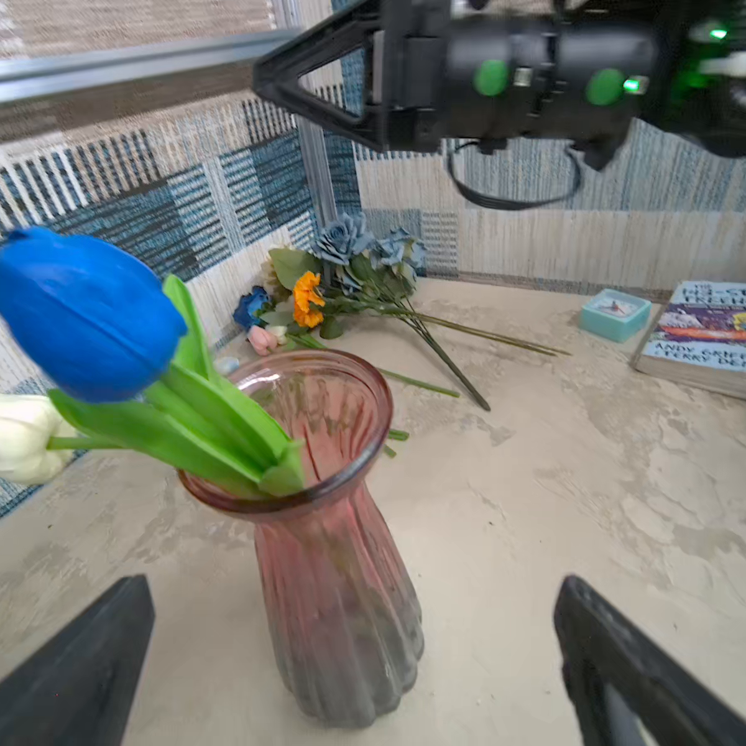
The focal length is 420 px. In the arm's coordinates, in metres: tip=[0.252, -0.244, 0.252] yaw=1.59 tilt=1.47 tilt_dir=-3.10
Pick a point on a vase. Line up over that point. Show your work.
Vase: pixel (336, 582)
Spot straight below the gripper: below the image
Error right in the image ≈ -0.025 m
Error up in the image ≈ 0.068 m
Image right, in the arm's axes = (cos(yaw), sin(yaw)) = (cos(1.59), sin(1.59)) = (-0.019, 1.000)
Image up, in the arm's axes = (-sin(yaw), cos(yaw)) = (-1.000, -0.019)
Move = error right × image right + error up × image up = -0.025 × (-0.019, 1.000) + 0.068 × (-1.000, -0.019) = (-0.068, -0.026) m
Goal = tip + move = (0.252, -0.244) + (-0.068, -0.026) = (0.184, -0.270) m
Length of the move = √((-0.068)² + (-0.026)²) = 0.073 m
Lined up before moving (within 0.02 m)? 0.073 ≥ 0.02, so no
